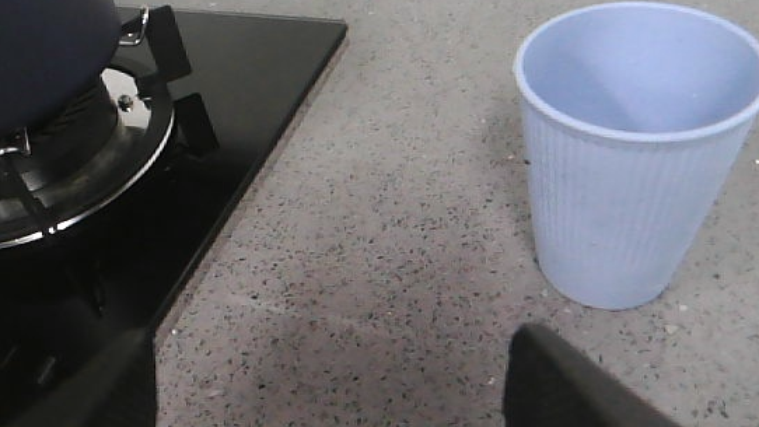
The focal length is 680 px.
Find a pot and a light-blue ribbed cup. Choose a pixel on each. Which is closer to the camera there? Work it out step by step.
Pot: at (3, 23), depth ≈ 30.9 cm
Light-blue ribbed cup: at (644, 93), depth ≈ 27.9 cm
Depths: 27.9 < 30.9
Answer: light-blue ribbed cup
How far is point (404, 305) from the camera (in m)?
0.313
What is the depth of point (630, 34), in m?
0.270
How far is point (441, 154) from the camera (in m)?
0.383
